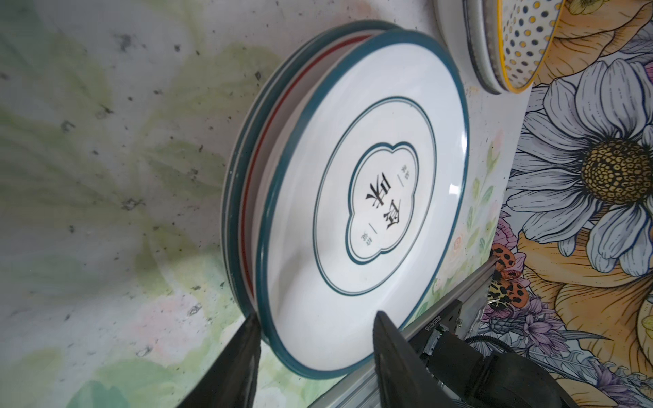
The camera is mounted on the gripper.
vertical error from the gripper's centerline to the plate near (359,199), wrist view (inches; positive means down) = -1
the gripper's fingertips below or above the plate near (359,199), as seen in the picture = below
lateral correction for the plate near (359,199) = right
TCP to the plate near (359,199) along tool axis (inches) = 2
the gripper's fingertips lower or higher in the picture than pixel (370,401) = higher
